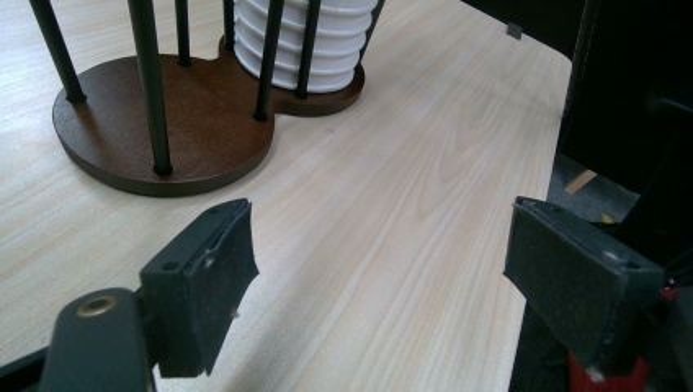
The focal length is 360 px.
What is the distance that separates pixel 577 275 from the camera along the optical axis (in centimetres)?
7.0

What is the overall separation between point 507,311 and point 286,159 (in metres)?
0.15

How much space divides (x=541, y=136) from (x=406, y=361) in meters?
0.26

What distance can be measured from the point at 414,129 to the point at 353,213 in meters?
0.10

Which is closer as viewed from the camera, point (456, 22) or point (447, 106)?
point (447, 106)

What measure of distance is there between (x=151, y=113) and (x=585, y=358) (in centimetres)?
15.4

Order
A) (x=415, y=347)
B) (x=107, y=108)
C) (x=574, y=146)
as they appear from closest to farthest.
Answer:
(x=415, y=347), (x=107, y=108), (x=574, y=146)

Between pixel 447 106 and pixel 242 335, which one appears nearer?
pixel 242 335

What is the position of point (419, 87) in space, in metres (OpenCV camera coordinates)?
(0.064, -0.096, 0.312)

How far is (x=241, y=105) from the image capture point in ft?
0.69

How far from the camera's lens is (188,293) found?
64 millimetres

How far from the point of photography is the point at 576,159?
53.73 inches

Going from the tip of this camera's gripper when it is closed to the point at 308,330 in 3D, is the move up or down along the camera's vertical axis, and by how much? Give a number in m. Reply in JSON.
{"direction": "down", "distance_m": 0.050}

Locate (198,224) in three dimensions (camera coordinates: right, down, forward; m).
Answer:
(-0.034, 0.007, 0.082)

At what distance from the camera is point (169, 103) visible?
19.5 cm

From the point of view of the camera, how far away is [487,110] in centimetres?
32.2

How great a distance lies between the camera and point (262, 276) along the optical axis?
0.16 meters

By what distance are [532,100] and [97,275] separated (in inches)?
15.35

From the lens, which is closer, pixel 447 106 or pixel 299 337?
pixel 299 337

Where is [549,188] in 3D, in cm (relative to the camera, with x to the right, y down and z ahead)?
(83.8, -3.1, 145.6)

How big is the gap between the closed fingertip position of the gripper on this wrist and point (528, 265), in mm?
45

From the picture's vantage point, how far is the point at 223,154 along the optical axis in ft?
0.60

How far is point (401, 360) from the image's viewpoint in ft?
0.51

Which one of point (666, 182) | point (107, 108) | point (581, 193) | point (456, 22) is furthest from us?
point (581, 193)

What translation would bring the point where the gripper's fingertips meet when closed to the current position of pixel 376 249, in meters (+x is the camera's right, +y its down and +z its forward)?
(0.006, 0.020, 0.074)

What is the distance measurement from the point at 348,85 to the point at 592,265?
21.7 cm

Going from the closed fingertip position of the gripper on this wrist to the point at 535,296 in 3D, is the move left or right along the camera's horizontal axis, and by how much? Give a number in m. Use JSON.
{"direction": "right", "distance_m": 0.036}
